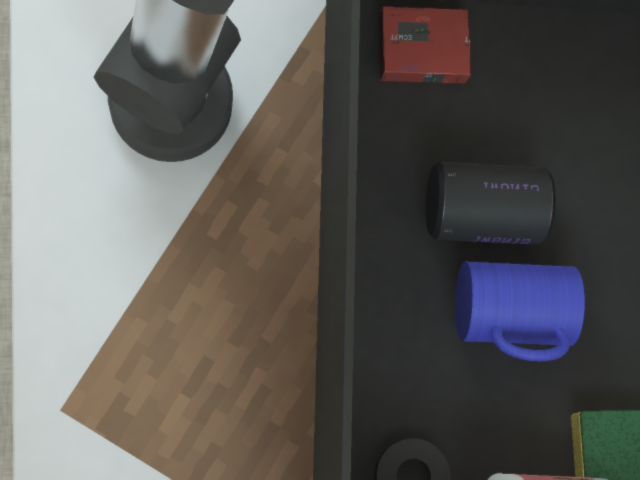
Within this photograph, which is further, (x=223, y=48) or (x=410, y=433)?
(x=410, y=433)

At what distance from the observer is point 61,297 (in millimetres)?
1075

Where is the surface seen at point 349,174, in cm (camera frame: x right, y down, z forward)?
(2.3, -5.1, 90.0)

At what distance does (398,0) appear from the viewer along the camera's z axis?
1.17 meters

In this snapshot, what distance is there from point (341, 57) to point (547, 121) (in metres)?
0.27

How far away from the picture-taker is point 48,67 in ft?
3.69

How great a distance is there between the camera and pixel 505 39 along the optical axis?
1177 millimetres

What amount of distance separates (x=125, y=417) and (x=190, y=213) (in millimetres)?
202

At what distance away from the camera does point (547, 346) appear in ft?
3.64

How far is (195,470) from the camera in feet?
3.45

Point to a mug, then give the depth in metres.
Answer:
(520, 307), 1.040 metres

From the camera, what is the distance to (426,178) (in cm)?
113.5

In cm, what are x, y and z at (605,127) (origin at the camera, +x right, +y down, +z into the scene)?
(29.0, -11.4, 116.6)

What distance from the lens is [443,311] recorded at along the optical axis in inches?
43.55

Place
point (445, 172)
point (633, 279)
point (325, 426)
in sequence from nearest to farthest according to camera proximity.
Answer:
1. point (325, 426)
2. point (445, 172)
3. point (633, 279)

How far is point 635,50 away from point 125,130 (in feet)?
1.73

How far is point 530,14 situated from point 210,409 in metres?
0.52

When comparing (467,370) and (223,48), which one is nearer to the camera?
(223,48)
